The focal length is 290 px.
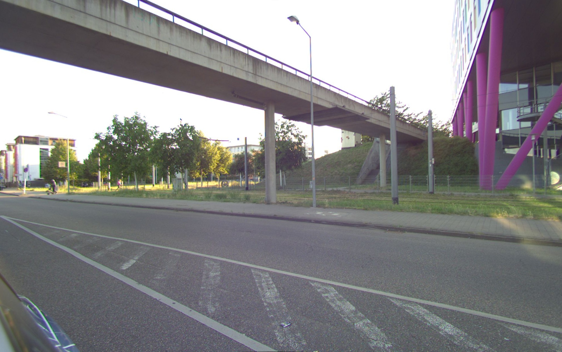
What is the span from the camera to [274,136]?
17400mm

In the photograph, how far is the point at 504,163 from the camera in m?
29.7

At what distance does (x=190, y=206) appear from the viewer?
1671 cm

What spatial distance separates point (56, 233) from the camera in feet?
27.3

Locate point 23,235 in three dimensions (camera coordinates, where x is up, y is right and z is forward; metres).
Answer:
(-1.61, -6.89, 7.94)

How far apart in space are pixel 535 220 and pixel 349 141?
125 feet

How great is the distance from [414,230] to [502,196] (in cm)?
1467

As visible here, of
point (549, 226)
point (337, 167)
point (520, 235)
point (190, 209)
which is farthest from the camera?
point (337, 167)

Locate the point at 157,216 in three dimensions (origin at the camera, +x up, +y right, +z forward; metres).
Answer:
(-1.75, -5.12, 12.60)

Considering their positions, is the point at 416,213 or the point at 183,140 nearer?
the point at 416,213

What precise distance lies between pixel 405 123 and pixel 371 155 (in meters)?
9.82

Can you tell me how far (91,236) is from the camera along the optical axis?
7734 mm

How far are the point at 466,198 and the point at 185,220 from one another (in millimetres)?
18219

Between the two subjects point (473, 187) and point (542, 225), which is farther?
point (473, 187)

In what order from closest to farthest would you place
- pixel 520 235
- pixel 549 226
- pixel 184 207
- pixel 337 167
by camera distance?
pixel 520 235 < pixel 549 226 < pixel 184 207 < pixel 337 167

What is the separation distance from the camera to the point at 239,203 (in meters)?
17.4

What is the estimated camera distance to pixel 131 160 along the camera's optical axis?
25.7m

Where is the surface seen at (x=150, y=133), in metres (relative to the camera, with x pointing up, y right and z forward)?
(4.16, -12.82, 29.76)

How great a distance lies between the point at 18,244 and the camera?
22.6ft

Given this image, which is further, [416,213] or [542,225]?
[416,213]

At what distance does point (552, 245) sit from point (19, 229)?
14.5m

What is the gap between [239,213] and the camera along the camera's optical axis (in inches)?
505

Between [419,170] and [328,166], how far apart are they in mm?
13208
